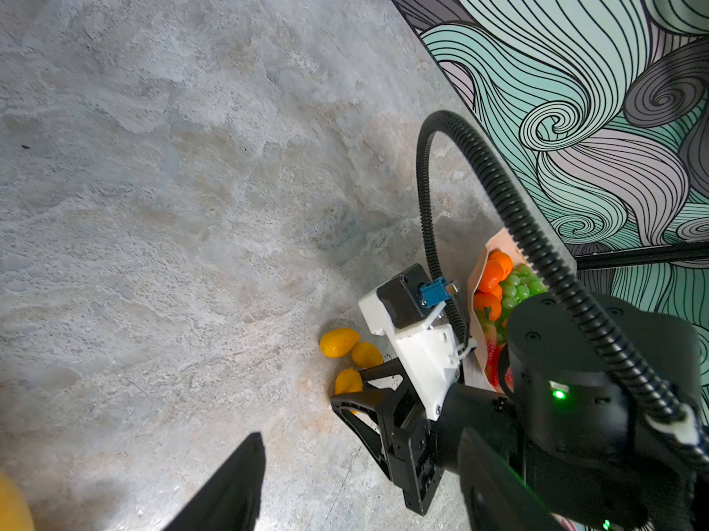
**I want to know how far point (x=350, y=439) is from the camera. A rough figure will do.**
29 cm

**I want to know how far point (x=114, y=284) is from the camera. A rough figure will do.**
19 cm

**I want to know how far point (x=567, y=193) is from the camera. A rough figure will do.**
67 cm

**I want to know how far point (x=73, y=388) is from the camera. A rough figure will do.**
18 cm

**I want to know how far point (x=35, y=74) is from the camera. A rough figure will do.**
18 cm

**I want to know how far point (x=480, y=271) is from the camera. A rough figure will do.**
37 cm

